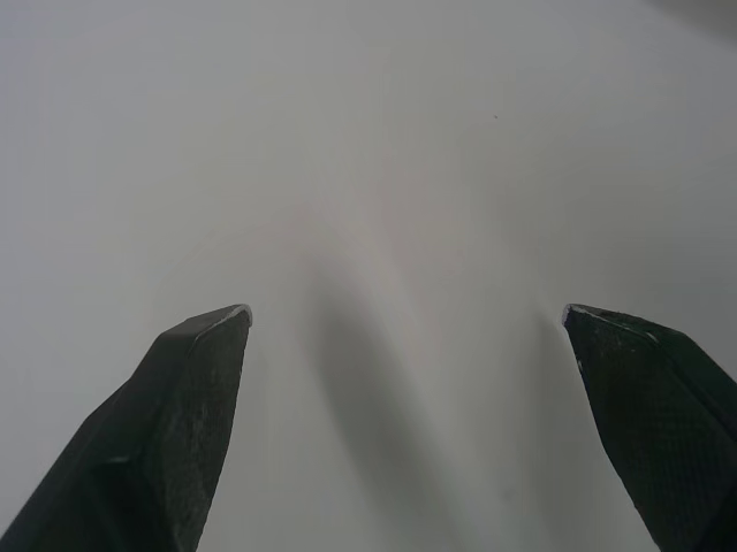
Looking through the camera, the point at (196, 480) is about 6.9 centimetres away.
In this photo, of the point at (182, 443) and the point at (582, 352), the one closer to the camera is the point at (182, 443).
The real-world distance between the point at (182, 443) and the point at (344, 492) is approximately 6.0 centimetres.
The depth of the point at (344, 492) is 11.2 centimetres.
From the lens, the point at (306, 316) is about 13.0 centimetres away.
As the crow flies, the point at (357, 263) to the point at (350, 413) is 4.1 centimetres.
